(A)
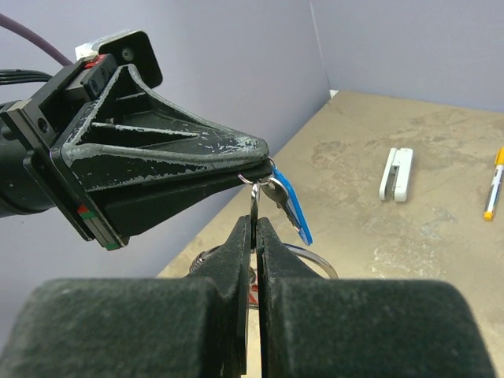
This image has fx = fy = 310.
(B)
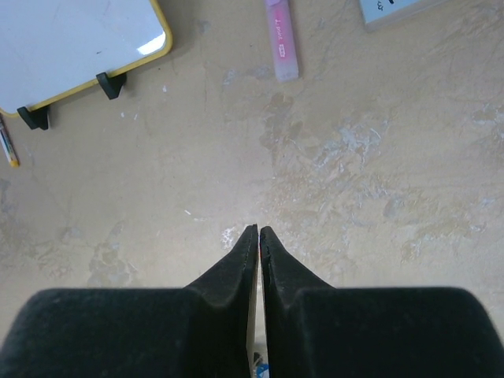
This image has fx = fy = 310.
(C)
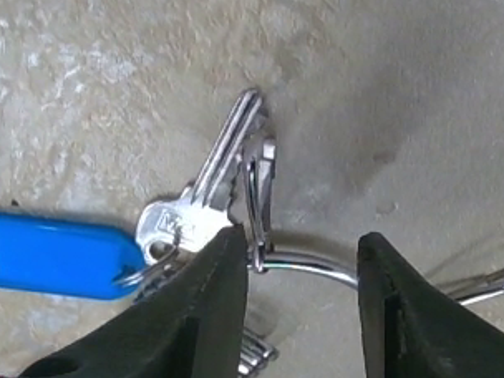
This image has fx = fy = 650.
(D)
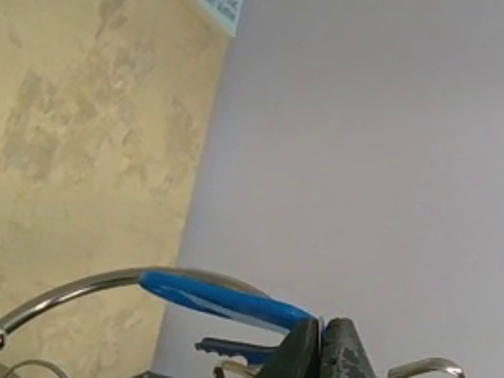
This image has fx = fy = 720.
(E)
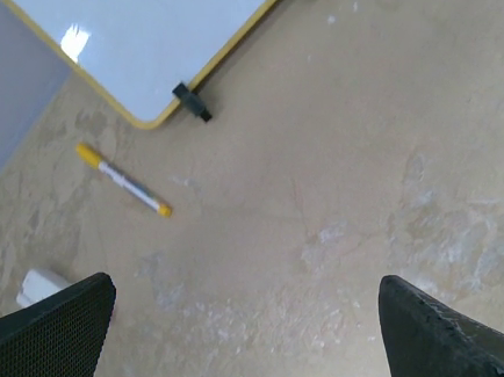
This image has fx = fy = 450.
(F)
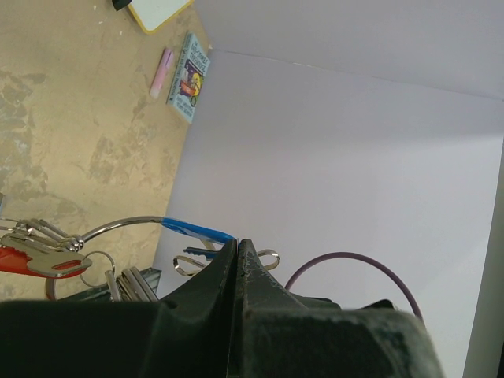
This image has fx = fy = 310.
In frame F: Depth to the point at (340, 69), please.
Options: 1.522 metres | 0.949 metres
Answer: 0.949 metres
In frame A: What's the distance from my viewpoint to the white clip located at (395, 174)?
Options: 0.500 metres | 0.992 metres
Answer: 0.500 metres
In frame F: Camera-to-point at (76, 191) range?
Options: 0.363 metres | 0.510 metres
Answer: 0.510 metres
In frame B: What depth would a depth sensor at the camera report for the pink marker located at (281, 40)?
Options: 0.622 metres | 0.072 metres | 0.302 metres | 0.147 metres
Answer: 0.302 metres
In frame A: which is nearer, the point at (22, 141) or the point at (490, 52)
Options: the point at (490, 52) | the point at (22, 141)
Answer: the point at (22, 141)
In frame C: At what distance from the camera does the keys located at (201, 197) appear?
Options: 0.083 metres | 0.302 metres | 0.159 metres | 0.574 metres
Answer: 0.159 metres
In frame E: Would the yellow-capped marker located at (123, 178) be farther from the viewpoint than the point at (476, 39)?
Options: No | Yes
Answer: Yes
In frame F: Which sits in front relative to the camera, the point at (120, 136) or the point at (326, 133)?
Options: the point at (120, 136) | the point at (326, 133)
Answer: the point at (120, 136)
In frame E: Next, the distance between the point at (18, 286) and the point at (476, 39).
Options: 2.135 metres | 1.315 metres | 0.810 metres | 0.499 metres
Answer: 0.499 metres
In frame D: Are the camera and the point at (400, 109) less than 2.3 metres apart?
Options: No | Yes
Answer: Yes
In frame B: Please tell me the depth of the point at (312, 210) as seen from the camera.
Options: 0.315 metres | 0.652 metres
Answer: 0.315 metres
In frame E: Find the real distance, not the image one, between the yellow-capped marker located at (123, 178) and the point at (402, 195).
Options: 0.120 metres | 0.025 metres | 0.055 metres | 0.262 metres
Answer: 0.262 metres
